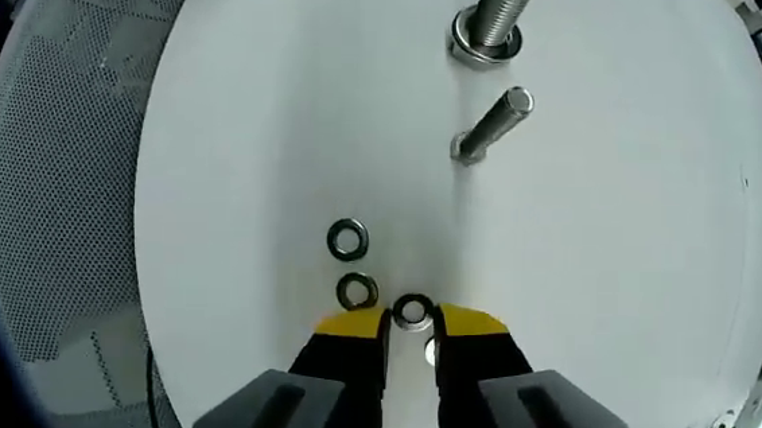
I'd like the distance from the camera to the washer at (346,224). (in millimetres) 126 mm
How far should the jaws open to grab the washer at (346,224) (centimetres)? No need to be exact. 2 cm
